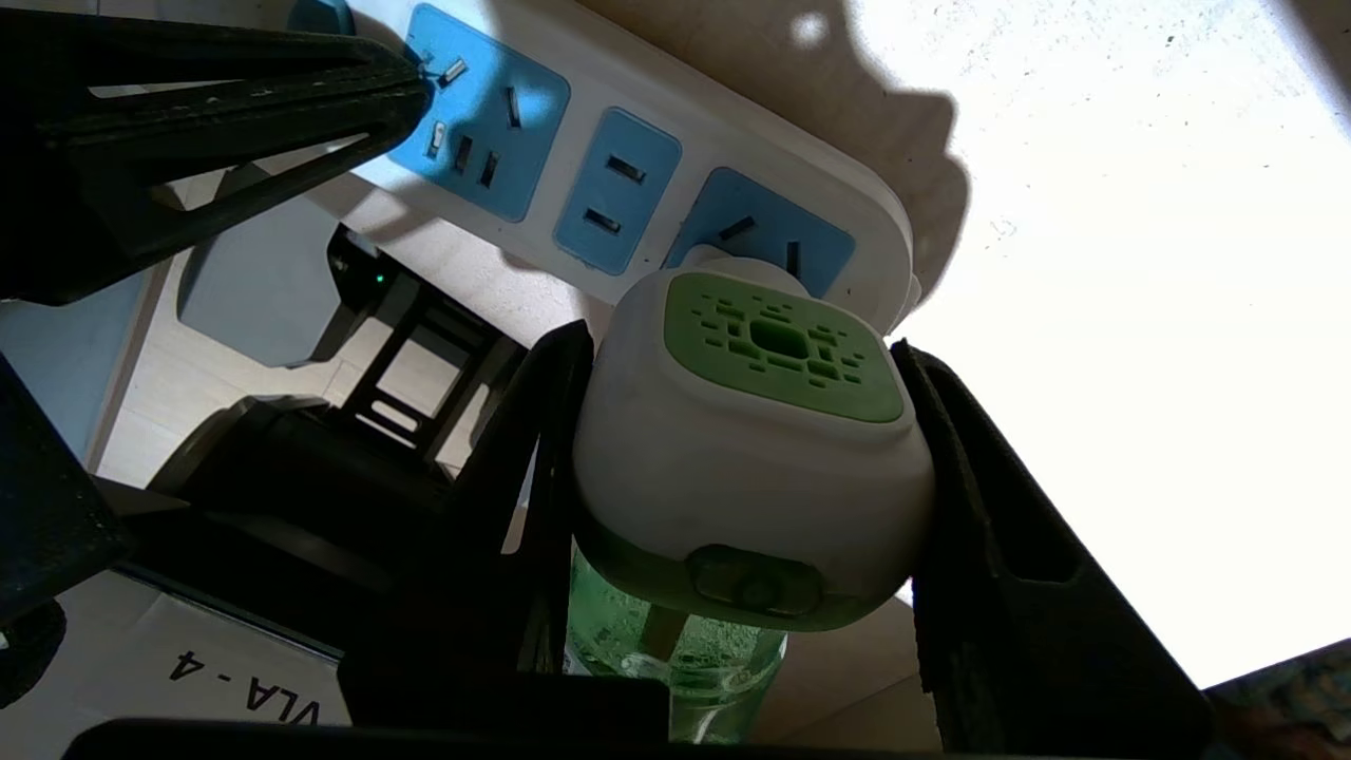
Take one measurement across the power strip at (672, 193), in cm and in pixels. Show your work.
Real size ≈ 12.9 cm
Endpoints: (424, 70), (907, 310)
Apparent size = √((907 - 424)² + (310 - 70)²) = 539 px
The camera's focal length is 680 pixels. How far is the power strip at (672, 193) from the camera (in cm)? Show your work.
Depth = focal length · real size / apparent size = 680 · 12.9 / 539 = 16.3 cm
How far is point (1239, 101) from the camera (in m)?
0.166
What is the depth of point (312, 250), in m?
0.786
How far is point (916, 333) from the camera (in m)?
0.209
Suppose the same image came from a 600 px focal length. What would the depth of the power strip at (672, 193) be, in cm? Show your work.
Depth = focal length · real size / apparent size = 600 · 12.9 / 539 = 14.4 cm
